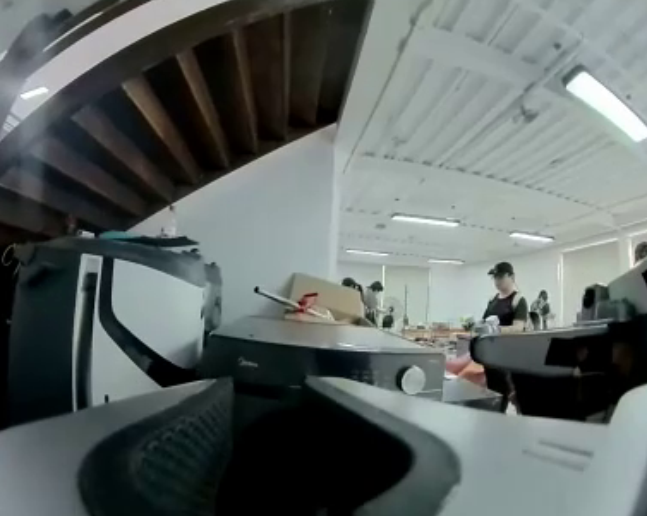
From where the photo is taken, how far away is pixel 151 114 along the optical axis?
1.06 metres

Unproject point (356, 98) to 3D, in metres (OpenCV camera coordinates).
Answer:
(0.274, -1.175, 1.770)

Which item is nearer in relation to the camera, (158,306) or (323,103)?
(158,306)

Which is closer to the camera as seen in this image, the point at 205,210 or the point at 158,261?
the point at 158,261

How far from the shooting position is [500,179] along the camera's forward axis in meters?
3.33

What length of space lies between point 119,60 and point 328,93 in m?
1.59

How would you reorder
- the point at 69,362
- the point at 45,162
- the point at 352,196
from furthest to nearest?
1. the point at 352,196
2. the point at 45,162
3. the point at 69,362

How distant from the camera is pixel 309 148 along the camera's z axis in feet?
7.39

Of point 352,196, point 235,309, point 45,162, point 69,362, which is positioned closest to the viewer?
point 69,362

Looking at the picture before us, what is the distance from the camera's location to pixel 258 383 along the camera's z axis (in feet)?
1.79

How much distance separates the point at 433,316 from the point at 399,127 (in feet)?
14.40

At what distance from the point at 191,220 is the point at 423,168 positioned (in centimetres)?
280.7

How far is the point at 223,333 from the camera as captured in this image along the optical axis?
1.934 ft

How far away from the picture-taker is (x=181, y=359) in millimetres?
713

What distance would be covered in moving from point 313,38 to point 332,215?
135.0 cm

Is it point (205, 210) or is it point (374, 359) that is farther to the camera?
point (205, 210)

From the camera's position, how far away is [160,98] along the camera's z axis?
1107 millimetres

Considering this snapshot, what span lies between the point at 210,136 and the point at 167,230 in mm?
877

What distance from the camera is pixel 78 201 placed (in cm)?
122.8

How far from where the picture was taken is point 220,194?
2.00 m

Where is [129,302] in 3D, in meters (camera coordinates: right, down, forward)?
(-0.571, 0.137, 0.634)

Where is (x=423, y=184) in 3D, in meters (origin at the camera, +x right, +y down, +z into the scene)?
(1.440, -1.042, 3.633)

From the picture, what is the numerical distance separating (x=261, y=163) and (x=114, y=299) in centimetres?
177.7
